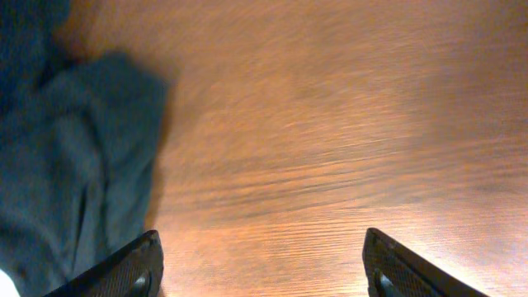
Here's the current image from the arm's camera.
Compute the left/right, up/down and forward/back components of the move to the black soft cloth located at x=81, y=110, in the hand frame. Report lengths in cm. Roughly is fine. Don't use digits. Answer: left twelve centimetres; up two centimetres; forward nine centimetres
